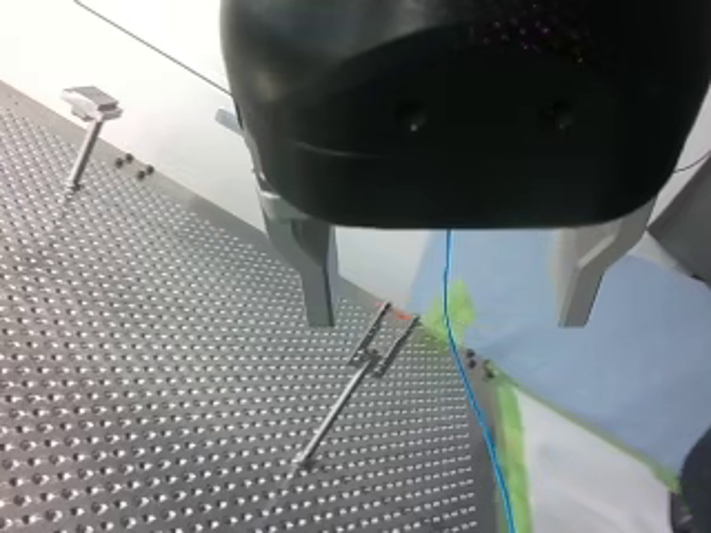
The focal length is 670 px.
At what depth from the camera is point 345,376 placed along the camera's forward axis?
2.373 feet

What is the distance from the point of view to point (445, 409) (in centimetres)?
77.7

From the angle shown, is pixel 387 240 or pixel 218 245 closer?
pixel 218 245

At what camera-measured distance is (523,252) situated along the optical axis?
1.308 meters

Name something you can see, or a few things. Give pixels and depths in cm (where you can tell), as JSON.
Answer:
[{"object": "cable", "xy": [445, 276]}, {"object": "clip post", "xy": [374, 354], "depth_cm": 52.7}]

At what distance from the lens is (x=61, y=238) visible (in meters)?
0.671

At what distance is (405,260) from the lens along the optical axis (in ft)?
4.060

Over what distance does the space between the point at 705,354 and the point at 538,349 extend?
332 mm

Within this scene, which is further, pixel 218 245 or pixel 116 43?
pixel 116 43

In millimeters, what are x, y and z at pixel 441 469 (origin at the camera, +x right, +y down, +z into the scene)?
(86, 204, 667)

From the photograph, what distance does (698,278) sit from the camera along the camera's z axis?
1.381 metres

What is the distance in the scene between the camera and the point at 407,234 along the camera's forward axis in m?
1.291

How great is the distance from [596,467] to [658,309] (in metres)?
0.517

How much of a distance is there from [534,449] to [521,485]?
0.309 feet

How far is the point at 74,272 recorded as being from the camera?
2.091 feet

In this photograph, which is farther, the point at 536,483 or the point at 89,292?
the point at 536,483

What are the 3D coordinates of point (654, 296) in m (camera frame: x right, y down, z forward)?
(0.583, 0.058, 1.291)

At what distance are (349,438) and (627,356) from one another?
732 millimetres
